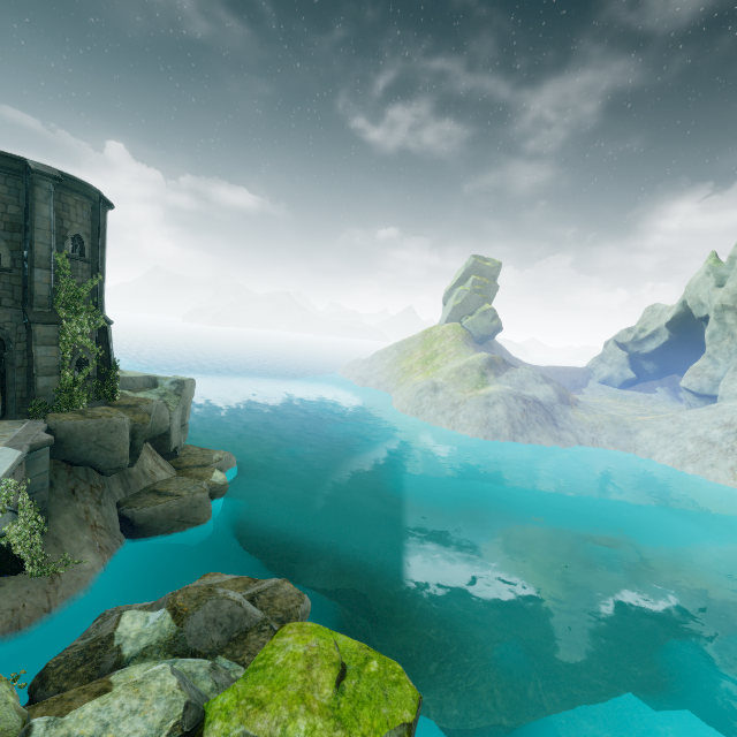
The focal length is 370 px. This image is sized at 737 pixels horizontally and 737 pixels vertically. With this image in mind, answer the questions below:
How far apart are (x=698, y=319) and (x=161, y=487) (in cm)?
6800

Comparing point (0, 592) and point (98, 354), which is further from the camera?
point (98, 354)

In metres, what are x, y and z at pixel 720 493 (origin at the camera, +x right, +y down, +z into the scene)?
(29.73, 10.56, 31.14)

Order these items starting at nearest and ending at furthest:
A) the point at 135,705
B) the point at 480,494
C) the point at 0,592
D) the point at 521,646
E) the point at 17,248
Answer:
the point at 135,705
the point at 0,592
the point at 17,248
the point at 521,646
the point at 480,494

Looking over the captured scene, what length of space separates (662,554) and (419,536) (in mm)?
17382

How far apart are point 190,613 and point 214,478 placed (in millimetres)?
11348

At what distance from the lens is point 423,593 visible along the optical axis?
23.5 metres

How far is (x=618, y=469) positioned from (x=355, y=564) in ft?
92.6

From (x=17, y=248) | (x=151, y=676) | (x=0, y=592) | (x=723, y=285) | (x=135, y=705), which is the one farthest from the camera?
(x=723, y=285)

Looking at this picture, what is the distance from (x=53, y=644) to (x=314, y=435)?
126ft

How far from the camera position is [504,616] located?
23828 millimetres

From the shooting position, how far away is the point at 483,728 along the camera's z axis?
13906mm

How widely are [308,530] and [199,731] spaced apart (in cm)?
2408

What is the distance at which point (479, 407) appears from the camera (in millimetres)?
40875

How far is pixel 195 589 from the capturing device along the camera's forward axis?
10539 millimetres

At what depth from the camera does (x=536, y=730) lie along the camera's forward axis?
12.5m

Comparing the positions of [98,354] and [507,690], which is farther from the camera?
[98,354]

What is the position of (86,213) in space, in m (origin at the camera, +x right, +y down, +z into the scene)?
(-12.58, -6.92, 16.47)

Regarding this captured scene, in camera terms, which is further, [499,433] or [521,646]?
[499,433]

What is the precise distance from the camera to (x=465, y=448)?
36.8 m

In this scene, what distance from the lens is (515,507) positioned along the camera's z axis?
31.4 meters

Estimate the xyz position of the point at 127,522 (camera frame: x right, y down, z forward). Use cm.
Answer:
(-1019, 649, 1556)

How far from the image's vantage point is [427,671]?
18312 mm
